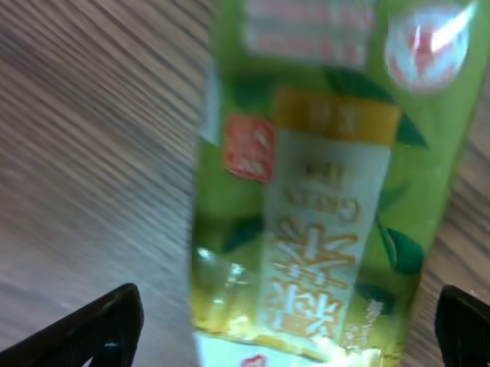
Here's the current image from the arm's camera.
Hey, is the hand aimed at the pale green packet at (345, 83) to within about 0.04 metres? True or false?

False

